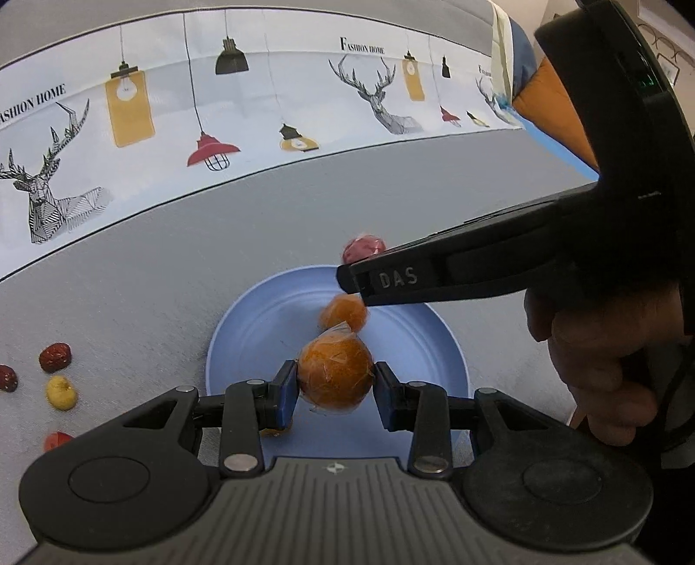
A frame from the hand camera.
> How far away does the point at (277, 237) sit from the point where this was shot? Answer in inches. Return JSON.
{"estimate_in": 13.5}
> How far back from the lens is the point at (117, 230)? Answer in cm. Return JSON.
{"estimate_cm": 30.4}
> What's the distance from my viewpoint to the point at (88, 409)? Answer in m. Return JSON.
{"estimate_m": 0.184}
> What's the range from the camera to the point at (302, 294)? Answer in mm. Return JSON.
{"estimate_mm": 286}
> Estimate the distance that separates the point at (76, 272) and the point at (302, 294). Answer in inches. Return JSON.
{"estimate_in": 9.7}
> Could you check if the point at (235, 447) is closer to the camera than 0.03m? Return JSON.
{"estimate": false}
